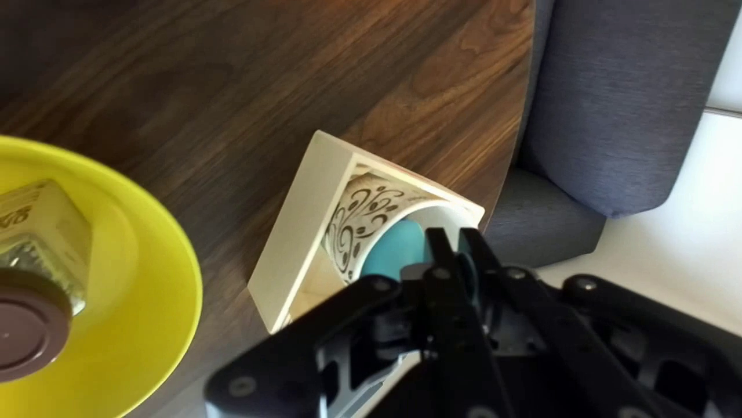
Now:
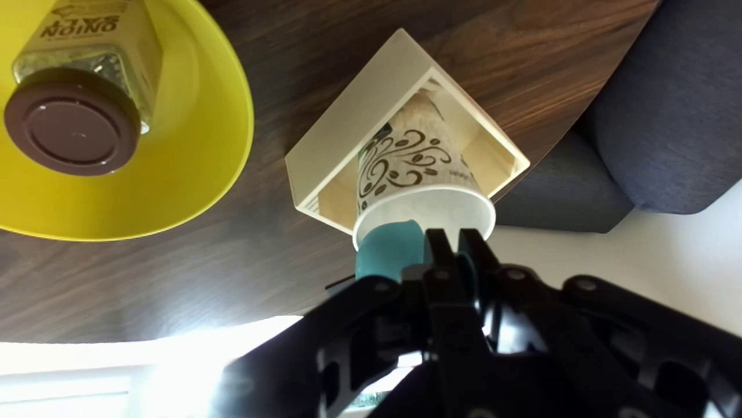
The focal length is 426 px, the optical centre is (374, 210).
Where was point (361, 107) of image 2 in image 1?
[304, 211]
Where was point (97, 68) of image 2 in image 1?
[14, 261]
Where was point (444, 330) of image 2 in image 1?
on the gripper
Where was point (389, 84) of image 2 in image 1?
[322, 181]
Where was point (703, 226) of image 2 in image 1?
[674, 213]
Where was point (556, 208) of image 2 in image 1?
[536, 244]
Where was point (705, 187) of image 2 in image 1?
[657, 177]
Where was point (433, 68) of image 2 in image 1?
[357, 154]
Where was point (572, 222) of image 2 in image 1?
[557, 251]
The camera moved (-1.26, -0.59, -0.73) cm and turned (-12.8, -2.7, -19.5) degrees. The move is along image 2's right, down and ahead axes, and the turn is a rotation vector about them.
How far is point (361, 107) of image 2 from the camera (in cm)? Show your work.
Same point in image 1: (304, 211)
Lens distortion: small
Without the rotation = (304, 211) rotated by (12.8, 2.7, 19.5) degrees = (342, 96)
Shift in x = 342 − 361 = -19 px
Pixels from centre = 342 − 374 = -32 px
Depth = (focal length × move right − pixels from centre × move ahead) / shift = (426 × (-1.26) − (-32) × (-0.73)) / (-19) = (-536.76 − 23.36) / (-19) = -560.12 / (-19) = 29.5 cm
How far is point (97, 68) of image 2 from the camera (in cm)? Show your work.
Same point in image 1: (14, 261)
Lens distortion: small
Without the rotation = (14, 261) rotated by (12.8, 2.7, 19.5) degrees = (56, 48)
Shift in x = 56 − 97 = -41 px
Pixels from centre = 56 − 374 = -318 px
Depth = (focal length × move right − pixels from centre × move ahead) / shift = (426 × (-1.26) − (-318) × (-0.73)) / (-41) = (-536.76 − 232.14) / (-41) = -768.9 / (-41) = 18.8 cm
